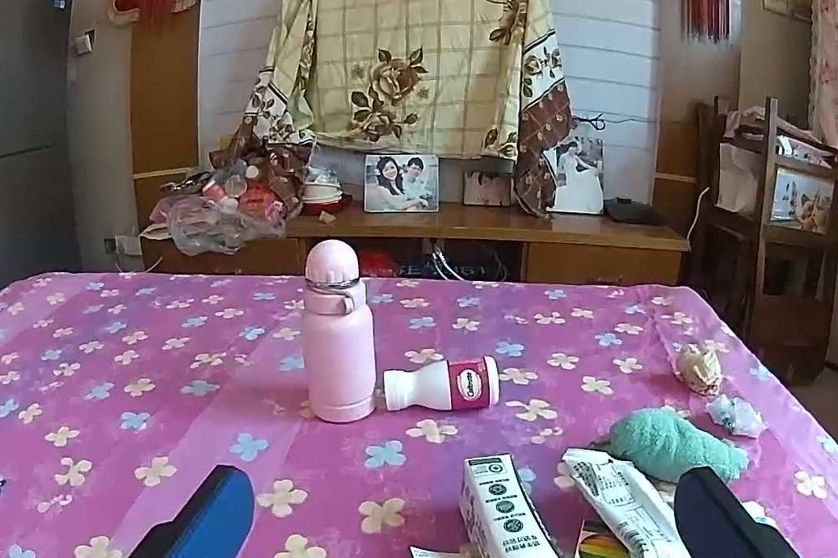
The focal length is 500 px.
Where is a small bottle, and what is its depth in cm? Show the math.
Pixel: (445, 384)
Endpoints: (385, 392), (498, 380)
Size in pixels = √((498 − 385)² + (392 − 380)²) = 114 px
Actual size ≈ 10.9 cm
Distance from the camera = focal length × actual size / size in pixels = 500 × 10.9 / 114 = 47.8 cm
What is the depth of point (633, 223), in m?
1.65
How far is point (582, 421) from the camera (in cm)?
47.6
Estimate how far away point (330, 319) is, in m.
0.42
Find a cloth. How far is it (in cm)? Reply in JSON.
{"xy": [423, 48], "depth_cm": 144.7}
